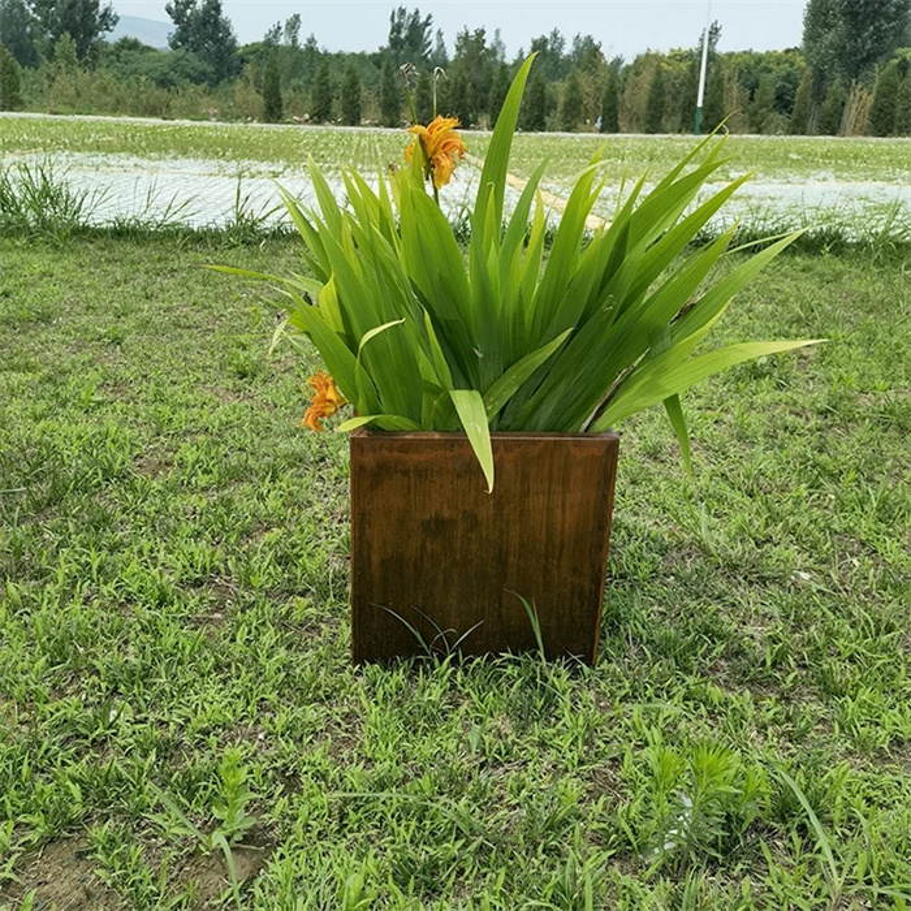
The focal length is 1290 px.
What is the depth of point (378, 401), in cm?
224.4
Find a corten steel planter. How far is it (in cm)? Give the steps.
Position in the image: (479, 543)
Edge pixels: (352, 561), (609, 525)
Size in the image = √((609 - 352)² + (561 - 525)²) = 260 px
True size ≈ 44.7 cm
Distance = focal length · true size / size in the image = 1290 · 44.7 / 260 = 221.8 cm
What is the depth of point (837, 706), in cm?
223.0
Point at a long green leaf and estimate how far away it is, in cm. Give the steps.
Position in the image: (689, 378)
Edge pixels: (592, 424), (821, 339)
Size in the image = √((821 - 592)² + (424 - 339)²) = 244 px
True size ≈ 40.9 cm
Distance = focal length · true size / size in the image = 1290 · 40.9 / 244 = 216.2 cm
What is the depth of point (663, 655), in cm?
236.7
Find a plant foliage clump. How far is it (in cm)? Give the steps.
Position in the image: (516, 301)
Edge pixels: (293, 301), (801, 344)
Size in the image = √((801 - 293)² + (344 - 301)²) = 510 px
True size ≈ 86.5 cm
Distance = focal length · true size / size in the image = 1290 · 86.5 / 510 = 218.8 cm
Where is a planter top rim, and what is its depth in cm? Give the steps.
Position in the image: (461, 435)
Edge pixels: (352, 435), (617, 435)
Size in the image = 617 - 352 = 265 px
True size ≈ 44.2 cm
Distance = focal length · true size / size in the image = 1290 · 44.2 / 265 = 215.2 cm
